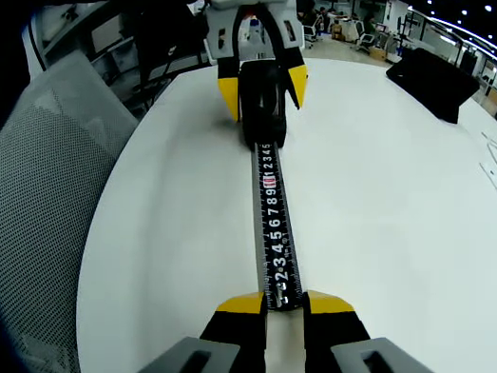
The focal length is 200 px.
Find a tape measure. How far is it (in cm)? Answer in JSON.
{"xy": [281, 271], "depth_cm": 12.7}
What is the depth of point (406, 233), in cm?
15.0
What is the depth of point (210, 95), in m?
0.307
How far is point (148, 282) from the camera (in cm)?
12.4
